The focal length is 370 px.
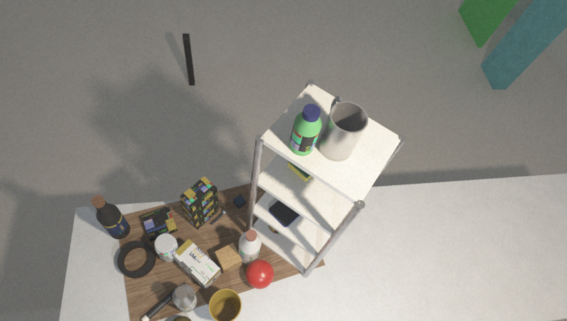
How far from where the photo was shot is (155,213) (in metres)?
1.156

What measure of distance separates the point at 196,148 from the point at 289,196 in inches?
58.66

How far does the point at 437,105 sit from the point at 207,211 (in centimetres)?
210.9

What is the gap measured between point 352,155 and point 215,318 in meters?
0.587

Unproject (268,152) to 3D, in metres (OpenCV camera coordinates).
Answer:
(-0.094, -0.052, 2.284)

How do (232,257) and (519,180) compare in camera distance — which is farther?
(519,180)

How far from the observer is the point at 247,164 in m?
2.223

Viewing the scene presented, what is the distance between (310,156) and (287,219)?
0.358 meters

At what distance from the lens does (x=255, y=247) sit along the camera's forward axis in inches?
40.01

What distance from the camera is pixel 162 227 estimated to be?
1138 mm

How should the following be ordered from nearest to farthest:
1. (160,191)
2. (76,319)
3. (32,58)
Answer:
(76,319) < (160,191) < (32,58)

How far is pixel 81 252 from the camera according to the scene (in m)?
1.099

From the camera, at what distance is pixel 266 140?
0.706 metres

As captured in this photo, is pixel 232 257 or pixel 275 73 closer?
pixel 232 257

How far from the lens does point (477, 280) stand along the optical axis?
121.2cm

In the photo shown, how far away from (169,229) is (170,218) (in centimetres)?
3.5

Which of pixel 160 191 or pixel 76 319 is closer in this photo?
pixel 76 319

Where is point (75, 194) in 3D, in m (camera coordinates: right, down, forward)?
(-1.127, 0.187, 1.995)

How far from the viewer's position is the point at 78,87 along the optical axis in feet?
7.697

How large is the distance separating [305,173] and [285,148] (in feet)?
0.567

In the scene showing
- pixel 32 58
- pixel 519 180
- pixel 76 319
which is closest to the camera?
pixel 76 319

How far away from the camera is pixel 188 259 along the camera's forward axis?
1053mm

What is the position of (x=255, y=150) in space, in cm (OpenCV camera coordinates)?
(-5.6, -1.9, 73.5)
